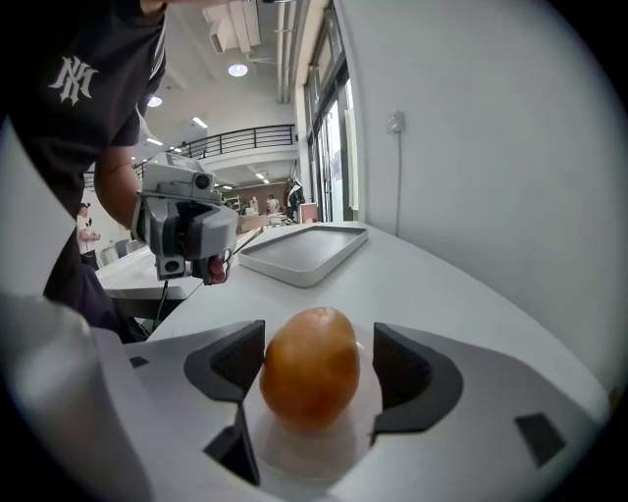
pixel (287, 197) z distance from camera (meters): 4.2
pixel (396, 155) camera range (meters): 0.6
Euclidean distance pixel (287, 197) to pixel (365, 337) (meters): 4.4
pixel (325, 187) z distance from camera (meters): 2.8
